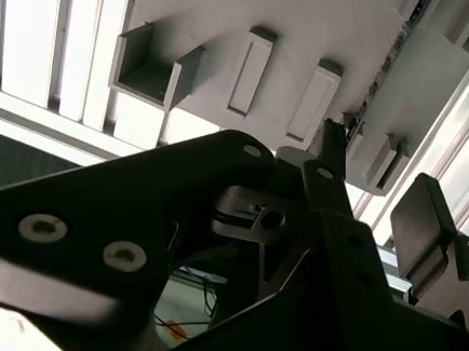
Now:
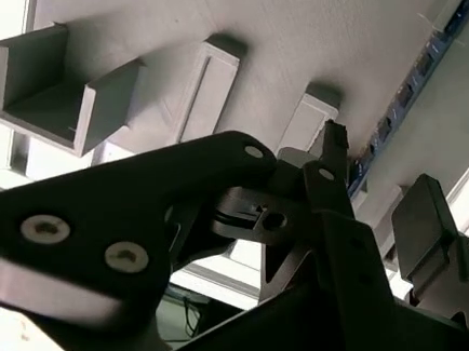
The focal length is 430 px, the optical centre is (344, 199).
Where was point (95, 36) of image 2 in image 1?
[172, 30]
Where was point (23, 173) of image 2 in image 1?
[111, 134]
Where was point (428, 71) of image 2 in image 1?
[400, 48]
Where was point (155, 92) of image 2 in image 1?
[211, 69]
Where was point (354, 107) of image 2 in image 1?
[352, 76]
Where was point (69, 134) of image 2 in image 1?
[160, 96]
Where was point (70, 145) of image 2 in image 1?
[161, 104]
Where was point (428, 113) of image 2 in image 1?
[404, 79]
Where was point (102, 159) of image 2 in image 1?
[169, 121]
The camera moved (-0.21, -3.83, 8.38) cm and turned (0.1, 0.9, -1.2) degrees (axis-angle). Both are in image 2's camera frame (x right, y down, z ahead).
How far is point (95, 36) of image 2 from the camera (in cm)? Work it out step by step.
In image 1: (172, 30)
Lens distortion: small
Corrected for the turn = (172, 30) rotated by (-0.1, -0.9, 1.2) degrees = (168, 26)
Parallax in x = 168 - 95 = 73 px
Pixels from centre = 168 - 344 = -176 px
Depth = (focal length * move right - pixels from centre * move ahead) / parallax = (430 * (-0.21) - (-176) * 8.38) / 73 = (-90.3 - (-1474.88)) / 73 = 1384.58 / 73 = 19.0 cm
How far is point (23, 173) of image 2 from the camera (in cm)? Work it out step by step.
In image 1: (111, 134)
Lens distortion: too large to triangulate
Estimated depth ~ 23.4 cm
